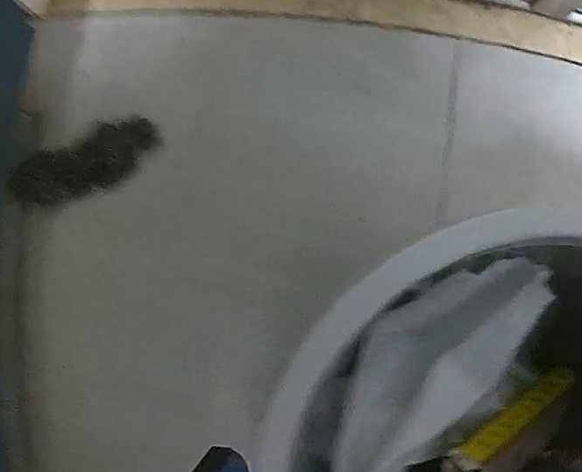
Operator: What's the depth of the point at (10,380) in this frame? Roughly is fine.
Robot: From the look of it, the point at (10,380) is 464 mm from the camera.
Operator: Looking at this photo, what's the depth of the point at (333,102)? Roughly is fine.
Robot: The point at (333,102) is at a depth of 477 mm.
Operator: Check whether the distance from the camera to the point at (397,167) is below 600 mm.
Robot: Yes.
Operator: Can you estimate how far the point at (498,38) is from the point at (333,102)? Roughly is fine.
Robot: A straight line from the point at (333,102) to the point at (498,38) would be 173 mm long.
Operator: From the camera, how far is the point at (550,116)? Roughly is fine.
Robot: The point at (550,116) is at a depth of 467 mm.
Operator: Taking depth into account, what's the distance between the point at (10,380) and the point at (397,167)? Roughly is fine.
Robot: The real-world distance between the point at (10,380) and the point at (397,167) is approximately 423 mm.
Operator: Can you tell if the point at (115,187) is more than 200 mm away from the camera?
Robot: Yes.
